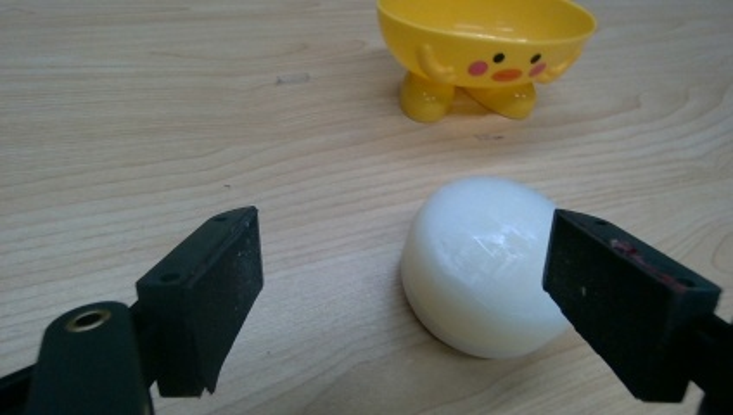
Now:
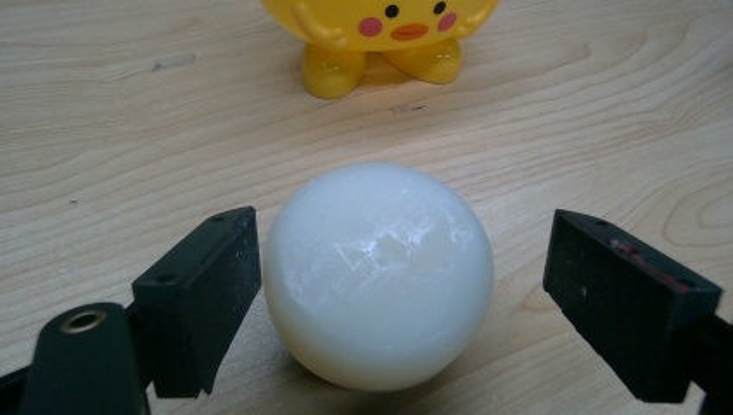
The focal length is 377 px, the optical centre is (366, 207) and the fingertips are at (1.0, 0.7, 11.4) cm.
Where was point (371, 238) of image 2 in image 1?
[500, 233]
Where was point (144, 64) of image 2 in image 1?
[268, 79]
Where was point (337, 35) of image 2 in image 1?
[449, 72]
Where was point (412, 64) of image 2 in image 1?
[492, 100]
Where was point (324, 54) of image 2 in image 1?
[425, 85]
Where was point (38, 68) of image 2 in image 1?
[185, 74]
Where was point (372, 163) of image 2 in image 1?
[482, 177]
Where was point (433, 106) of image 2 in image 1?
[511, 137]
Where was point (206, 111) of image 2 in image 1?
[324, 122]
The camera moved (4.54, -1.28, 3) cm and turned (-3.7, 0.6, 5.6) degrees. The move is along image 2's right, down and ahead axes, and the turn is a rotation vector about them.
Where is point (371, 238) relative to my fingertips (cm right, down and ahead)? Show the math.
Same point in image 1: (500, 233)
Lens distortion: small
With the camera's turn undone = (500, 233) rotated by (3.7, -0.6, -5.6) degrees = (496, 196)
Shift in x = 496 - 371 = 125 px
Pixels from centre = 496 - 366 = 130 px
Depth = (focal length × move right - pixels from centre × move ahead) / shift = (377 × 4.54 - 130 × 3) / 125 = (1711.58 - 390) / 125 = 1321.58 / 125 = 10.6 cm
Right of the camera = (x - centre x) × depth / focal length = (371 - 366) × 10.6 / 377 = 0.1 cm
Down from the camera = (y - centre y) × depth / focal length = (238 - 207) × 10.6 / 377 = 0.9 cm
From the fingertips = (right, down, depth) - fingertips = (0.1, 0.9, 10.6) - (1.0, 0.7, 11.4) = (-0.9, 0.2, -0.8) cm
Between the fingers? yes
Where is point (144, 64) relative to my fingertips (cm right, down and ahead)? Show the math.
Same point in image 1: (268, 79)
Lens distortion: small
With the camera's turn undone = (268, 79) rotated by (3.7, -0.6, -5.6) degrees = (248, 62)
Shift in x = 248 - 144 = 104 px
Pixels from centre = 248 - 366 = -118 px
Depth = (focal length × move right - pixels from centre × move ahead) / shift = (377 × 4.54 - (-118) × 3) / 104 = (1711.58 - (-354)) / 104 = 2065.58 / 104 = 19.9 cm
Right of the camera ≈ -11.9 cm
Down from the camera ≈ -7.6 cm
From the fingertips = (right, down, depth) - fingertips = (-11.9, -7.6, 19.9) - (1.0, 0.7, 11.4) = (-12.9, -8.3, 8.5) cm
Between the fingers? no
